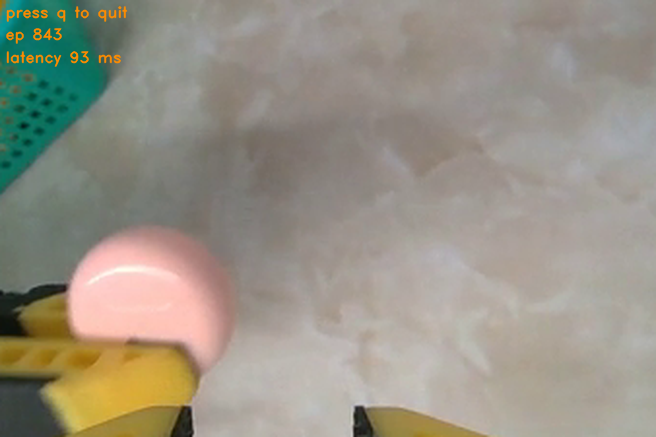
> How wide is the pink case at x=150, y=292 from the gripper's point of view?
3.2 centimeters
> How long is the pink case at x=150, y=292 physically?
4.7 centimeters
